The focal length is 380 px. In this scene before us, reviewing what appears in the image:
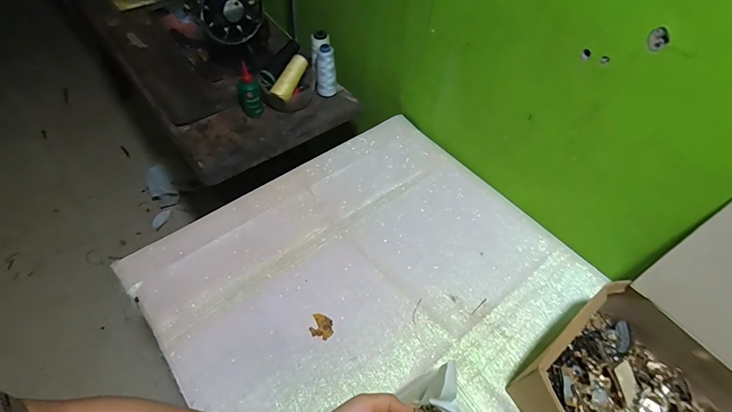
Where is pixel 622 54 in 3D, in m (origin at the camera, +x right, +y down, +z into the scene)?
(0.300, -0.177, 0.450)

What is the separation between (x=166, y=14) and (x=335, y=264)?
34.52 inches

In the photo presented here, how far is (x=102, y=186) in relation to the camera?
1.547m

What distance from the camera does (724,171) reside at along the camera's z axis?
17.05 inches

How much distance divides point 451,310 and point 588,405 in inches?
7.86

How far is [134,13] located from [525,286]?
3.870 feet

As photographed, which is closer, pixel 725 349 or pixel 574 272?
pixel 725 349

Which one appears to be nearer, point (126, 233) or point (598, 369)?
point (598, 369)

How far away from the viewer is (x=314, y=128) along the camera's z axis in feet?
2.703

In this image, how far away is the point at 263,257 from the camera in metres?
0.624

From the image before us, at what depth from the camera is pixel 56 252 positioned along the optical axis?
4.512ft

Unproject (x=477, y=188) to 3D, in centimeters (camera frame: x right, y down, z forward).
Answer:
(21.1, -3.3, 72.2)

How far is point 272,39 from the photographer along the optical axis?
0.885 meters

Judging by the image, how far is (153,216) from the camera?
1.504 metres

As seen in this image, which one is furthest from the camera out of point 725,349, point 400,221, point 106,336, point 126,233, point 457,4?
point 126,233

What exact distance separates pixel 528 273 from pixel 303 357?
14.82 inches

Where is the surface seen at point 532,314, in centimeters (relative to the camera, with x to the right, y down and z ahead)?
(25.3, 16.6, 57.9)

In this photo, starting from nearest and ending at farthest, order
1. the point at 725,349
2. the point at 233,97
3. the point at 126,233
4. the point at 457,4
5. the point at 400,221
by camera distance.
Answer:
the point at 725,349
the point at 457,4
the point at 400,221
the point at 233,97
the point at 126,233

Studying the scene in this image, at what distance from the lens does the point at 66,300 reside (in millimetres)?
1273

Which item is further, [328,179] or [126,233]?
[126,233]

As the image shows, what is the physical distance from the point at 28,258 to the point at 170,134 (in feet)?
3.496

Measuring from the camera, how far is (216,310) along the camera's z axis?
56.9 centimetres

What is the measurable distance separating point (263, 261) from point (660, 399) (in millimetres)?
571
